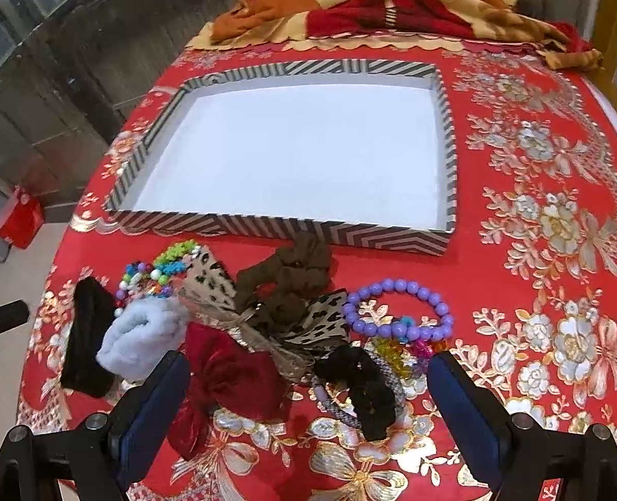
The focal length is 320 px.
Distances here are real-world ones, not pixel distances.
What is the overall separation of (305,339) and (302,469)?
9.3cm

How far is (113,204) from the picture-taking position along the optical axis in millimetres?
293

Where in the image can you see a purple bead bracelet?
[398,310]

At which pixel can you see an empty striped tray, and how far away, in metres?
(450, 162), 0.230 metres

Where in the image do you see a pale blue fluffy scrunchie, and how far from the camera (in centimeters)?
(137, 341), 19.7 centimeters

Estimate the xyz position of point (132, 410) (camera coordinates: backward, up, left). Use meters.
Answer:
(-0.071, -0.045, 0.050)

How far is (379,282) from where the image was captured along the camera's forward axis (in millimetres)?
228

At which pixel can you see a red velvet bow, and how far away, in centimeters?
(224, 382), 19.4 centimeters

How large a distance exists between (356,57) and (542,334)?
0.409m

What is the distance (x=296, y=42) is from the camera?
43.3 centimetres

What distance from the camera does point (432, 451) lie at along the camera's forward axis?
6.54 inches

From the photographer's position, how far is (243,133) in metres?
0.337

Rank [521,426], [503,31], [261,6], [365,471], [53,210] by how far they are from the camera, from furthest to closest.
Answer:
[53,210], [261,6], [503,31], [365,471], [521,426]

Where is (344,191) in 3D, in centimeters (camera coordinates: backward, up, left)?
(-27.0, 5.1, -3.1)

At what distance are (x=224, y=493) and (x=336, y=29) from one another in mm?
595

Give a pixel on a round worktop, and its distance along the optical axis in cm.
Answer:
(557, 152), 25.4 cm

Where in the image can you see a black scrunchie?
[362,387]

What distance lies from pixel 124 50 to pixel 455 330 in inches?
45.48

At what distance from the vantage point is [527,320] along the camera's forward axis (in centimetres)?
19.2

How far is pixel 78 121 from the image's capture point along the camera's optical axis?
0.964m

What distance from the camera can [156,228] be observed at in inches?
11.48

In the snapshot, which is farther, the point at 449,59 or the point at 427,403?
the point at 449,59

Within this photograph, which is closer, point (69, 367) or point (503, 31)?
point (69, 367)
